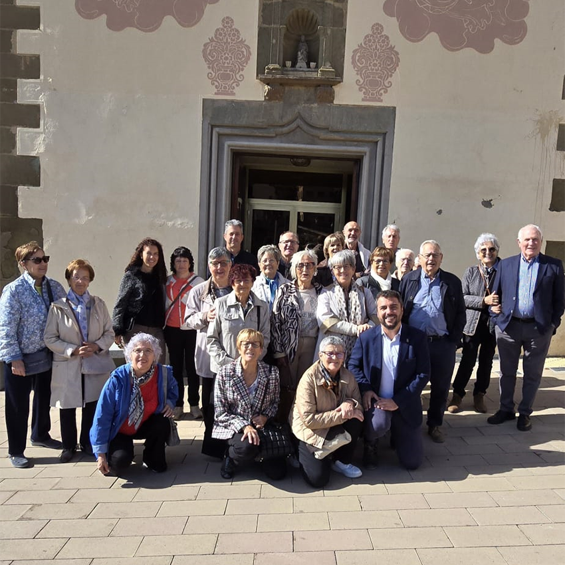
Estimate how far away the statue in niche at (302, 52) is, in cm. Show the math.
Opposite edges: (302, 35), (301, 69)
True size ≈ 38.3 cm
Size in pixels = sqrt((302 - 301)^2 + (69 - 35)^2) = 34 px
Focal length ≈ 480 px
Depth = focal length * true size / size in pixels = 480 * 38.3 / 34 = 540.7 cm
